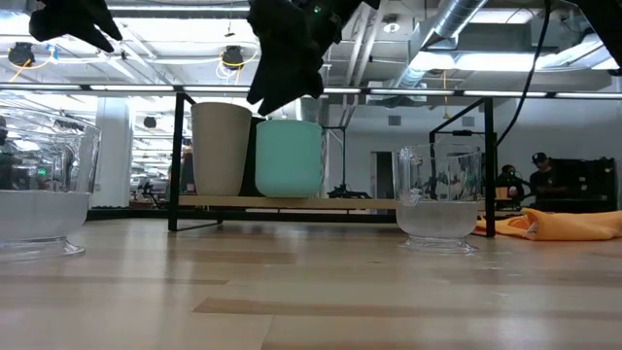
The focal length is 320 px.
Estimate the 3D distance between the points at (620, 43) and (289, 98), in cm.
41.2
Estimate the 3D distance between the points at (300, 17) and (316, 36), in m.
0.07
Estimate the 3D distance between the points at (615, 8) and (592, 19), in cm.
3.0
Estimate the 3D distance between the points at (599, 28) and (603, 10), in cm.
2.3
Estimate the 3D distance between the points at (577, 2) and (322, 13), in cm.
33.1
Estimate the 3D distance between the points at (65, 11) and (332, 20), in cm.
39.8
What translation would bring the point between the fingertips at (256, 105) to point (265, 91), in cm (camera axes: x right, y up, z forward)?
1.6, 1.0, -2.7
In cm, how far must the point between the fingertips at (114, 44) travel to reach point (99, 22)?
3.7
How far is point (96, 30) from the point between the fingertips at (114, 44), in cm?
3.7
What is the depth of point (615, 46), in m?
0.39
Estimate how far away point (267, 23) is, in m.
0.41
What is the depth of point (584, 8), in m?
0.40
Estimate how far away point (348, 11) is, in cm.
39.5
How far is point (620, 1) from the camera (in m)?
0.37
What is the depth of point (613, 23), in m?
0.38
